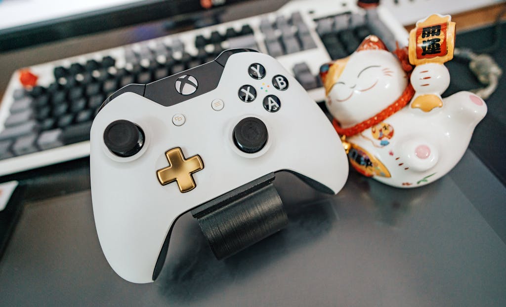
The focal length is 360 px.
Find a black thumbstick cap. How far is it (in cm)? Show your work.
Location: (123, 138)
Opposite edges: (104, 131), (144, 144)
Size in the image = √((144 − 104)² + (144 − 131)²) = 42 px
Actual size ≈ 2.4 cm
Distance = focal length × actual size ÷ size in the image = 360 × 2.4 ÷ 42 = 20.6 cm
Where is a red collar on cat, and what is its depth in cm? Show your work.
Location: (378, 116)
Opposite edges: (340, 135), (414, 94)
Size in the image = √((414 − 340)² + (135 − 94)²) = 85 px
Actual size ≈ 5.5 cm
Distance = focal length × actual size ÷ size in the image = 360 × 5.5 ÷ 85 = 23.3 cm
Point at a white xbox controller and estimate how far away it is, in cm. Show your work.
Location: (199, 150)
Opposite edges: (94, 205), (307, 95)
Size in the image = √((307 − 94)² + (205 − 95)²) = 240 px
Actual size ≈ 14.5 cm
Distance = focal length × actual size ÷ size in the image = 360 × 14.5 ÷ 240 = 21.8 cm
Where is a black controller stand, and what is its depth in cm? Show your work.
Location: (241, 216)
Opposite edges: (205, 236), (278, 197)
Size in the image = √((278 − 205)² + (236 − 197)²) = 83 px
Actual size ≈ 5.1 cm
Distance = focal length × actual size ÷ size in the image = 360 × 5.1 ÷ 83 = 22.1 cm
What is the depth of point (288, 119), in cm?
23.0
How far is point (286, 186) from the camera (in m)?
0.29
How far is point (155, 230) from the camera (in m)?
0.21
